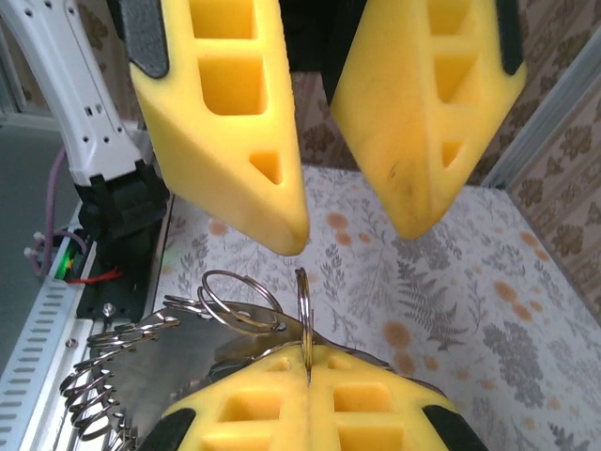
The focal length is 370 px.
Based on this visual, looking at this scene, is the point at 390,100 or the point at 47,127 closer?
the point at 390,100

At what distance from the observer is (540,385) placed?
503 mm

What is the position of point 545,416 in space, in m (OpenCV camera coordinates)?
(0.316, 0.250, 0.473)

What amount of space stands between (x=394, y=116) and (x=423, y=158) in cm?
1.5

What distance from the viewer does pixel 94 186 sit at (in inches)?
14.31

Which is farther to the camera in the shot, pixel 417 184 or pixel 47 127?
pixel 47 127

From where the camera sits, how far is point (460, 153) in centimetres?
7.1

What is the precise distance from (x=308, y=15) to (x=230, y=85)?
2.35 inches

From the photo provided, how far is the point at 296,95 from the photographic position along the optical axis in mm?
693

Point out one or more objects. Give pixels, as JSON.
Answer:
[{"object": "keyring", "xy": [302, 301]}]

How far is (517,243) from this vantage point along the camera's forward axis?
0.71m

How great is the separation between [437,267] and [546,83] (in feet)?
1.49

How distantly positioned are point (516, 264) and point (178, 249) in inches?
23.08

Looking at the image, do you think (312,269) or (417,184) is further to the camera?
(312,269)

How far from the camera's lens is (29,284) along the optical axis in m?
0.43

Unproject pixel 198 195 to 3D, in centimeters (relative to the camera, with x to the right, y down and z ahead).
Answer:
(-2.2, -0.6, 7.5)

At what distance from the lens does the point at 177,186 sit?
0.08 meters

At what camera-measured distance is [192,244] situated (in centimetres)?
53.1
